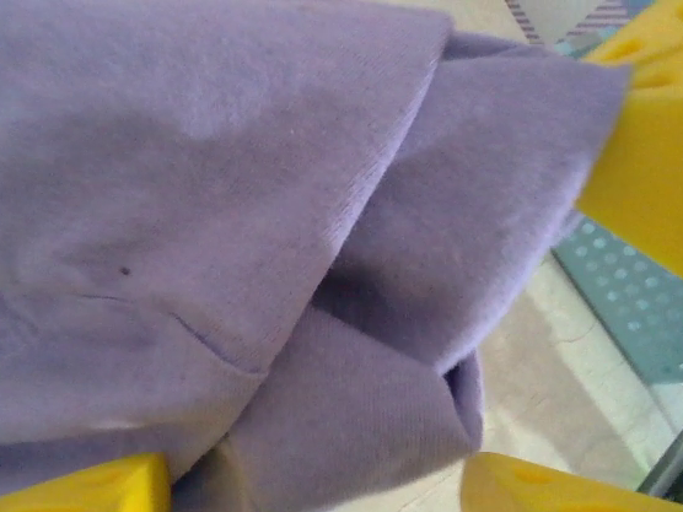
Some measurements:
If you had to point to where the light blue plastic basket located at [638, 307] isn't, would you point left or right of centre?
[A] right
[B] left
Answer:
B
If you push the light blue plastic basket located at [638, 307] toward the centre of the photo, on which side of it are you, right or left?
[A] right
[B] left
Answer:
A
